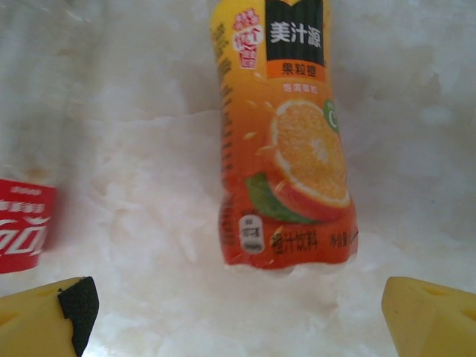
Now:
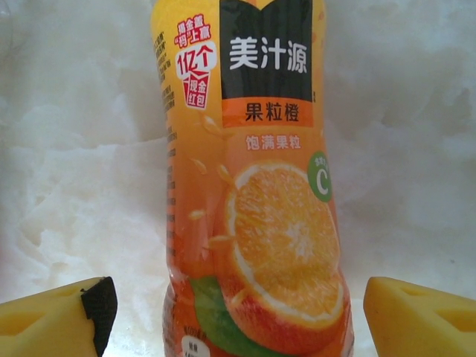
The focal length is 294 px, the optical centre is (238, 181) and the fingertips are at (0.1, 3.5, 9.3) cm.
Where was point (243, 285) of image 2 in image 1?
[283, 177]
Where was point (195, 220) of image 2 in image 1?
[248, 139]
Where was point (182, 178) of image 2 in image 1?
[238, 115]
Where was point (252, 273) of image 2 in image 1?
[289, 168]
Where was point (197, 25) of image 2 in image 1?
[249, 16]
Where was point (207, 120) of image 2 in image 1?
[256, 75]
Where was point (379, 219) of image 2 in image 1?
[375, 169]
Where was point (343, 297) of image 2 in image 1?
[349, 199]
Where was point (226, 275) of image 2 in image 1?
[271, 171]
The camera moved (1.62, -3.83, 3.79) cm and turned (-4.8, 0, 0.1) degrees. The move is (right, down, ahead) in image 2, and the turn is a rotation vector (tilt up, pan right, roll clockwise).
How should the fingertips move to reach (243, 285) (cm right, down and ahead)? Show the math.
Match in image 1: (283, 177)
Lens distortion: small
Without the rotation = (283, 177) rotated by (4.8, 0, -0.1) degrees = (283, 152)
Disparity in y = 152 - 285 = -133 px
Pixels from centre = 152 - 181 = -29 px
Depth = (focal length · move down - pixels from centre · move ahead) / disparity = (294 · (-3.83) - (-29) · 3.79) / (-133) = (-1126.02 - (-109.91)) / (-133) = -1016.11 / (-133) = 7.6 cm
Right of the camera = (x - centre x) · depth / focal length = (243 - 238) · 7.6 / 294 = 0.1 cm
Down from the camera = (y - centre y) · depth / focal length = (285 - 181) · 7.6 / 294 = 2.7 cm
From the fingertips = (right, down, depth) - fingertips = (0.1, 2.7, 7.6) - (0.1, 3.5, 9.3) = (0.0, -0.8, -1.7) cm
Would the fingertips close on that exact spot? maybe
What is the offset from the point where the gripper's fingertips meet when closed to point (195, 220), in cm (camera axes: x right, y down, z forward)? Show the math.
Match in image 1: (248, 139)
Lens distortion: small
Without the rotation = (248, 139) rotated by (4.8, 0, -0.1) degrees = (248, 113)
Disparity in y = 113 - 220 = -107 px
Pixels from centre = 113 - 181 = -68 px
Depth = (focal length · move down - pixels from centre · move ahead) / disparity = (294 · (-3.83) - (-68) · 3.79) / (-107) = (-1126.02 - (-257.72)) / (-107) = -868.3 / (-107) = 8.1 cm
Right of the camera = (x - centre x) · depth / focal length = (195 - 238) · 8.1 / 294 = -1.2 cm
Down from the camera = (y - centre y) · depth / focal length = (220 - 181) · 8.1 / 294 = 1.1 cm
From the fingertips = (right, down, depth) - fingertips = (-1.2, 1.1, 8.1) - (0.1, 3.5, 9.3) = (-1.3, -2.4, -1.2) cm
Would the fingertips close on that exact spot? no
